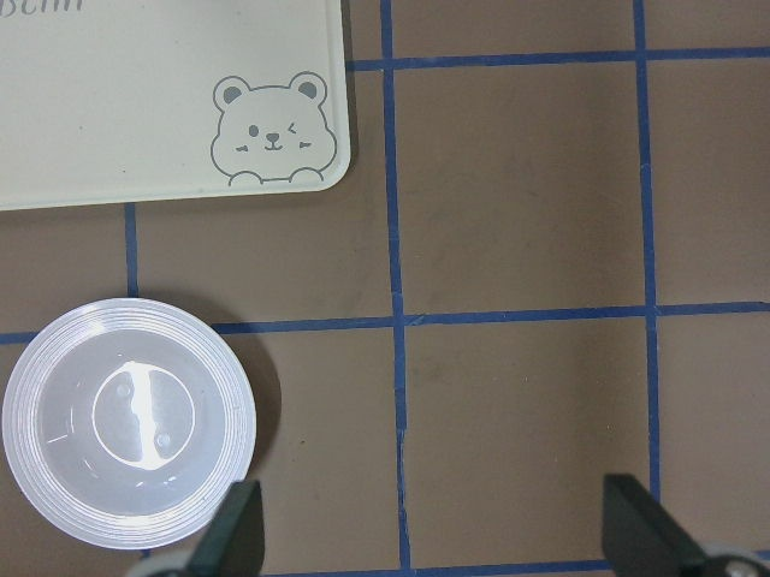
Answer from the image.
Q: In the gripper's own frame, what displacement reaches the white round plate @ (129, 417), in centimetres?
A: 25.4 to the left; 9.5 down; 35.1 forward
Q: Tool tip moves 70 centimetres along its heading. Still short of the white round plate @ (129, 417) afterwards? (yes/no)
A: No.
